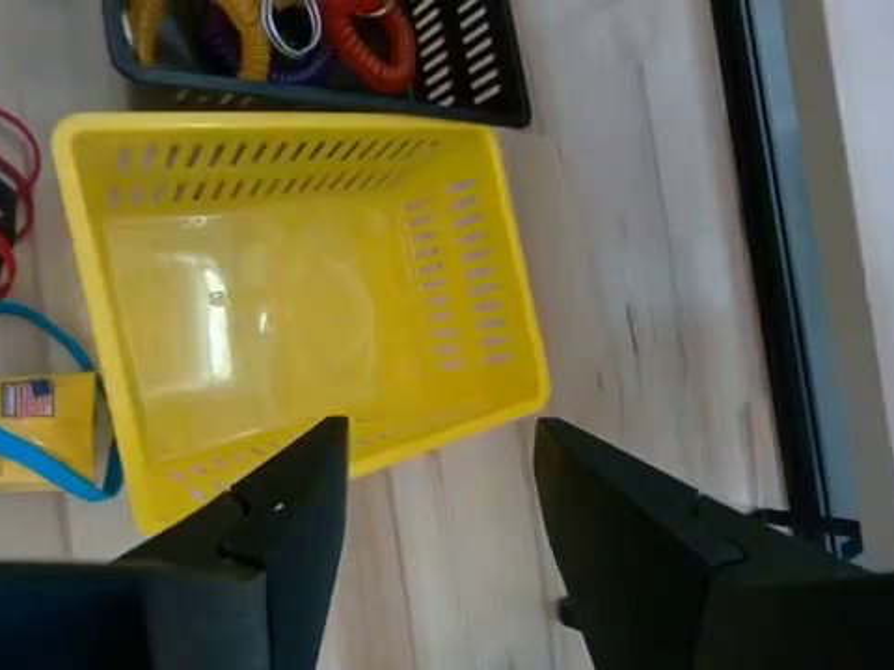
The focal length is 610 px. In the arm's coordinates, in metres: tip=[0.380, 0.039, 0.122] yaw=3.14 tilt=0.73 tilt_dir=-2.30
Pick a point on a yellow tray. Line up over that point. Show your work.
Yellow tray: at (300, 254)
Going straight down, the gripper lands at: (228, 437)
Error right in the image ≈ 0.026 m
Error up in the image ≈ 0.074 m
Image right, in the arm's axes = (cos(yaw), sin(yaw)) = (cos(3.14), sin(3.14)) = (-1.000, 0.002)
Image up, in the arm's axes = (-sin(yaw), cos(yaw)) = (-0.002, -1.000)
Move = error right × image right + error up × image up = 0.026 × (-1.000, 0.002) + 0.074 × (-0.002, -1.000) = (-0.026, -0.074) m
New position = tip + move = (0.380, 0.039) + (-0.026, -0.074) = (0.354, -0.035) m
Distance to move = √((-0.026)² + (-0.074)²) = 0.078 m
Lined up before the move (within 0.02 m)? 0.078 ≥ 0.02, so no
